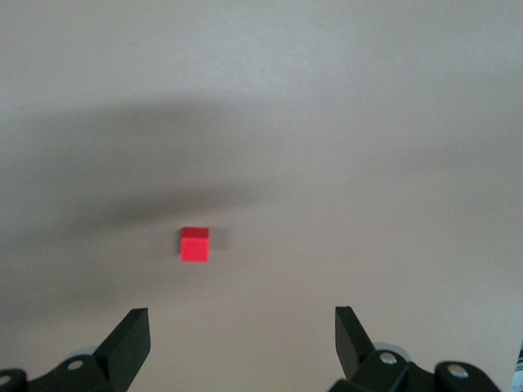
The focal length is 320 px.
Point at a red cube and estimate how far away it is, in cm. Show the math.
Location: (194, 245)
Edge pixels: (195, 227), (195, 261)
Size in pixels = 261 − 227 = 34 px
True size ≈ 4.6 cm
Distance from the camera = focal length × true size ÷ size in pixels = 320 × 4.6 ÷ 34 = 43.3 cm
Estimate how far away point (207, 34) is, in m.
0.361
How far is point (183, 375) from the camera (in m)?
0.515
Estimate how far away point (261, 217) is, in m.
0.446
